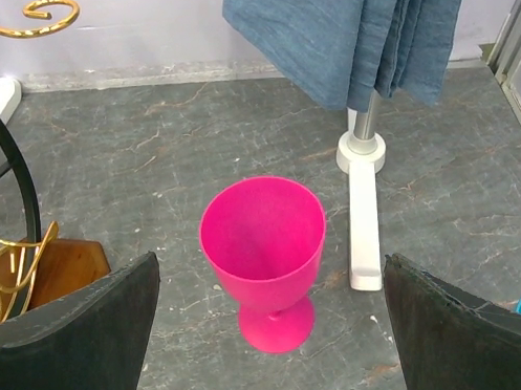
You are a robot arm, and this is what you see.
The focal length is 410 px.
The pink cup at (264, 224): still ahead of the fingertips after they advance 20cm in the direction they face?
nope
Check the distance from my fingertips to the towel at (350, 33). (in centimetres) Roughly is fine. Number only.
20
